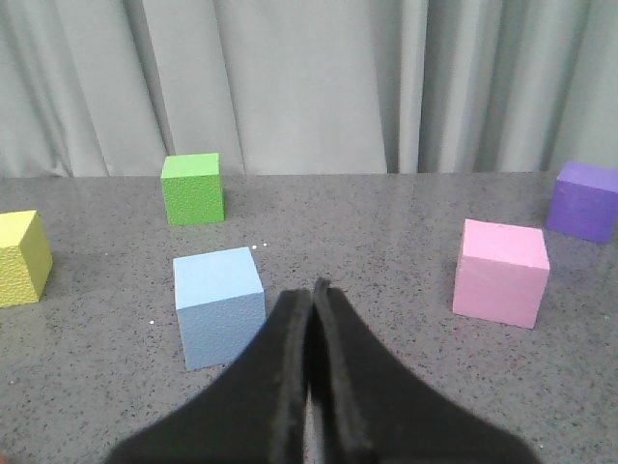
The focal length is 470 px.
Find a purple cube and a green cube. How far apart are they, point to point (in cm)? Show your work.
Purple cube: pixel (584, 203), depth ≈ 48.3 cm
Green cube: pixel (191, 183), depth ≈ 51.1 cm
Gap in the image plane ≈ 40.6 cm
Depth gap = 51.1 − 48.3 = 2.8 cm
Straight-line distance = √(gap in the image plane² + depth gap²) = √(40.6² + 2.8²) = 40.7 cm
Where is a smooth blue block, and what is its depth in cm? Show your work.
Location: (219, 292)
Opposite edges: (178, 315), (263, 300)
Size in the image = √((263 − 178)² + (315 − 300)²) = 86 px
Real size ≈ 5.9 cm
Depth = focal length × real size / size in the image = 470 × 5.9 / 86 = 32.2 cm
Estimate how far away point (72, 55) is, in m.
0.573
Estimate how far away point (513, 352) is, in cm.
36.2
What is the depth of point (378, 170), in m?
0.653
